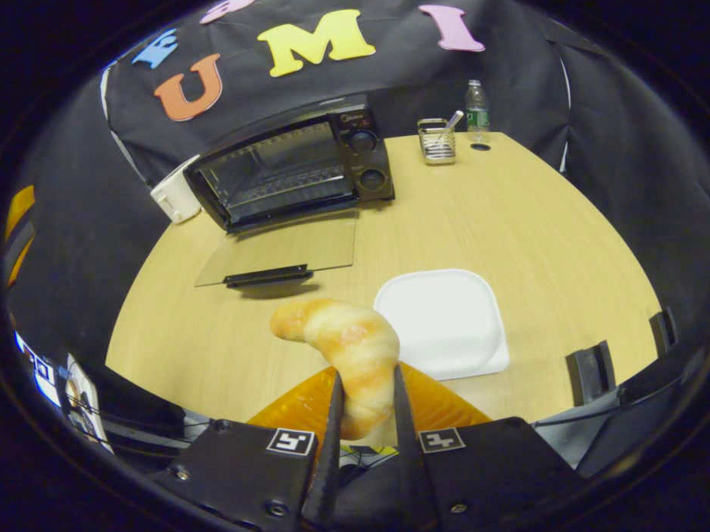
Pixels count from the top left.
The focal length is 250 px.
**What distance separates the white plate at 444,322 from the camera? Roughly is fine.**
Roughly 26 cm.

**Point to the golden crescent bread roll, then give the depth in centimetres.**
342,350, 12 cm

